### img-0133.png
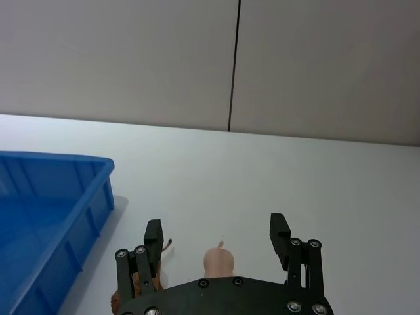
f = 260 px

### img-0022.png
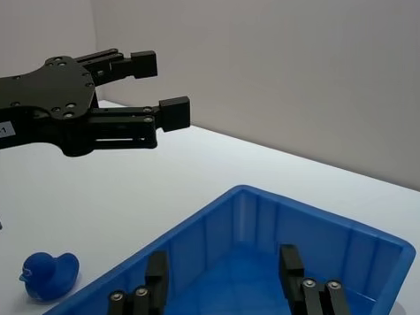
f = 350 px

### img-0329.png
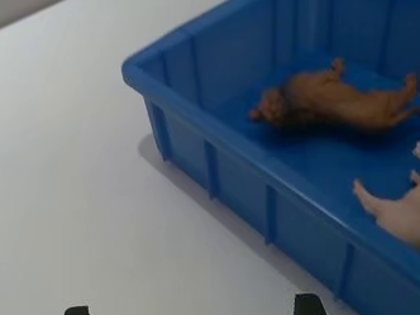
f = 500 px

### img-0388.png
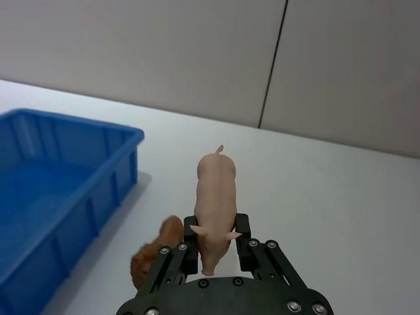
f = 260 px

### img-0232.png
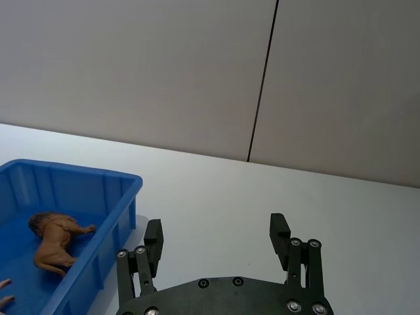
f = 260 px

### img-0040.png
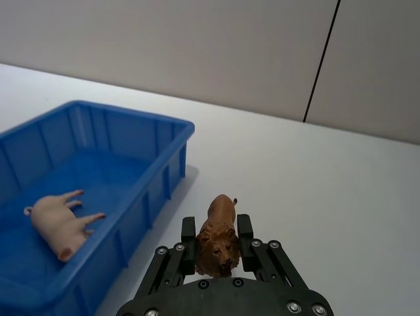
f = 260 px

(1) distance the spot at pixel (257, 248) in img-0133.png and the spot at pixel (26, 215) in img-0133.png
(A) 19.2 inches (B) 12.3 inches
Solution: (B) 12.3 inches
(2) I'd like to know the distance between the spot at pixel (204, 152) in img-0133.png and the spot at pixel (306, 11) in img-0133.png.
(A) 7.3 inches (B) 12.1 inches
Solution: (B) 12.1 inches
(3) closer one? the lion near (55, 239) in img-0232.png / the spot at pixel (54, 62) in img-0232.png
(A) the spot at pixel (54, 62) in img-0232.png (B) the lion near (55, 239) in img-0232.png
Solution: (B) the lion near (55, 239) in img-0232.png
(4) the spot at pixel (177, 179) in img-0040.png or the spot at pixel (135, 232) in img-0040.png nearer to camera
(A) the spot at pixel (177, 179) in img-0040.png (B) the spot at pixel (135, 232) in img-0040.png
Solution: (B) the spot at pixel (135, 232) in img-0040.png
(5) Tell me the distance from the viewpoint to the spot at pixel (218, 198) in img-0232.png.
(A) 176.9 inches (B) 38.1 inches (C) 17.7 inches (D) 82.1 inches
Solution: (C) 17.7 inches
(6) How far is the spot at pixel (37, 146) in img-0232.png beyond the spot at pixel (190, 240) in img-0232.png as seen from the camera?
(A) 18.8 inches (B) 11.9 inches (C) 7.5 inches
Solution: (C) 7.5 inches
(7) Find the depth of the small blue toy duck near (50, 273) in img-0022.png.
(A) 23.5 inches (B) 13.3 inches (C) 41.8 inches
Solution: (B) 13.3 inches
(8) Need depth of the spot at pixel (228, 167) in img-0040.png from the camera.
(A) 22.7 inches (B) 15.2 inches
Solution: (B) 15.2 inches
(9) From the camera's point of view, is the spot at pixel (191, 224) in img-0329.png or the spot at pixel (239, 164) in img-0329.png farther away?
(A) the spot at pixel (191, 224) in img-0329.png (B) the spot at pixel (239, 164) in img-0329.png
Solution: (A) the spot at pixel (191, 224) in img-0329.png
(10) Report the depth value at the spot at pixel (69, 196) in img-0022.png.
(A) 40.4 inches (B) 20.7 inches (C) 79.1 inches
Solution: (B) 20.7 inches
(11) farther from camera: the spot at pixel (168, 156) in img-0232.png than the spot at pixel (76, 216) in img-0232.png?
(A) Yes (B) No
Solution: (A) Yes
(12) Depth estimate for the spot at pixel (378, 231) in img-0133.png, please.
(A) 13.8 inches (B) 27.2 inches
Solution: (A) 13.8 inches
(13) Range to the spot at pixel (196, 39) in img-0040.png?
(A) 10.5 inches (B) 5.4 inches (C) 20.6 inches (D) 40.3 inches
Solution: (C) 20.6 inches
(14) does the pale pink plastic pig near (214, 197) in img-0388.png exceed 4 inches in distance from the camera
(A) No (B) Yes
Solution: (B) Yes
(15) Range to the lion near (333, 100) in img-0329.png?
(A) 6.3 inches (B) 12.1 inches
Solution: (B) 12.1 inches
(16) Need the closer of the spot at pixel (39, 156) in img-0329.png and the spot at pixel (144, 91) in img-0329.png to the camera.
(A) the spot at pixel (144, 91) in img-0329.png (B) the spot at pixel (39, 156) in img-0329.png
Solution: (A) the spot at pixel (144, 91) in img-0329.png
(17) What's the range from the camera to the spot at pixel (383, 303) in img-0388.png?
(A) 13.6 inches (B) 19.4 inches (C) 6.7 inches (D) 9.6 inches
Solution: (D) 9.6 inches
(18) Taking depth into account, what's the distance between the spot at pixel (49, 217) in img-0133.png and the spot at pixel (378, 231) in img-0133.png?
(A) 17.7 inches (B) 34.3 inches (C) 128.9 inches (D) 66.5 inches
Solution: (A) 17.7 inches
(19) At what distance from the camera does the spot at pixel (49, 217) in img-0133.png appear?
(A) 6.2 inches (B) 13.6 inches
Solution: (B) 13.6 inches
